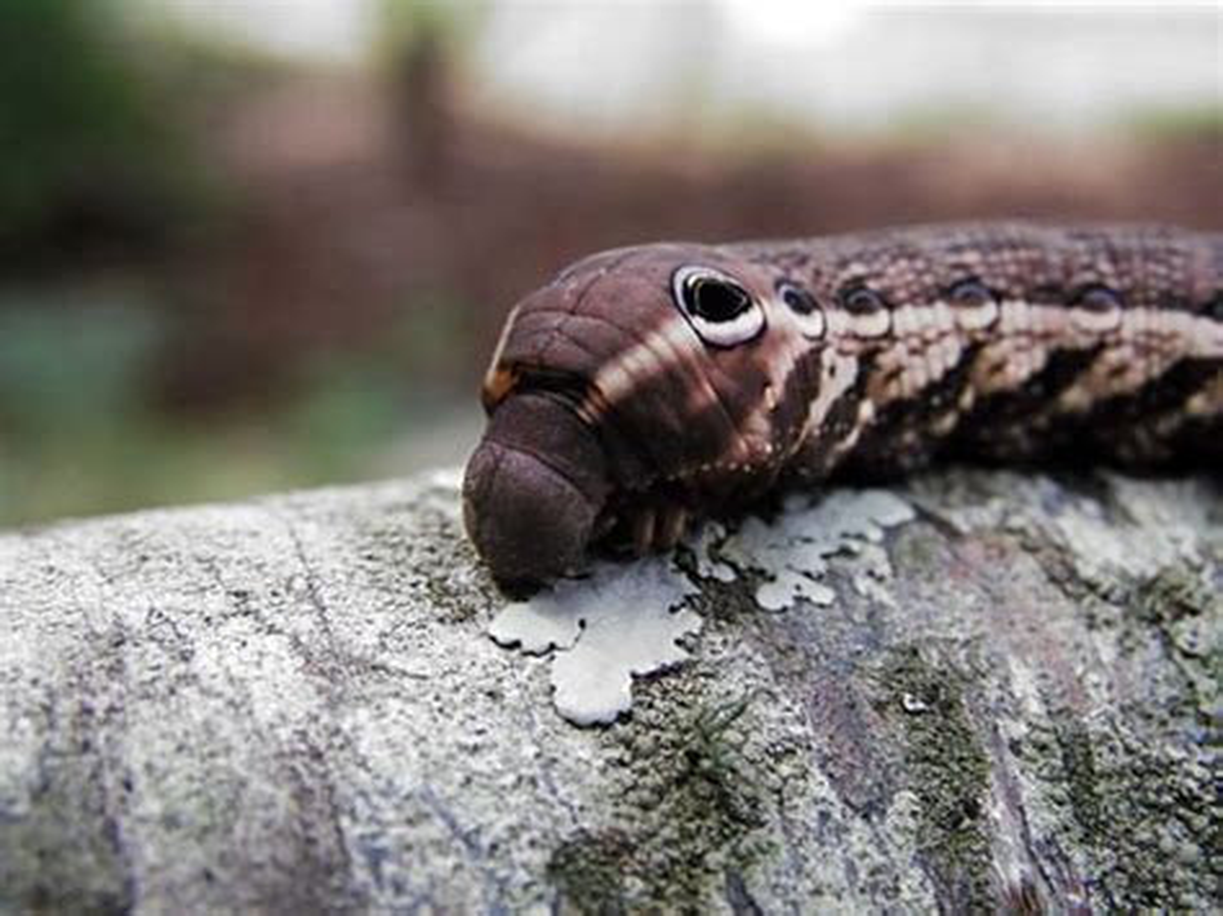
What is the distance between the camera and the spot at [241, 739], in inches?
2.3 in.
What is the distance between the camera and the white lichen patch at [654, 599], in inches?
2.6 in.
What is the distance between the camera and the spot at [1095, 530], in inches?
3.0 in.
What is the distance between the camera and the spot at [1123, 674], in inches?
2.7 in.
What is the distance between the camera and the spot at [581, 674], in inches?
2.4 in.
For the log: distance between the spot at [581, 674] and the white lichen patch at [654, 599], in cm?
0.6 cm.
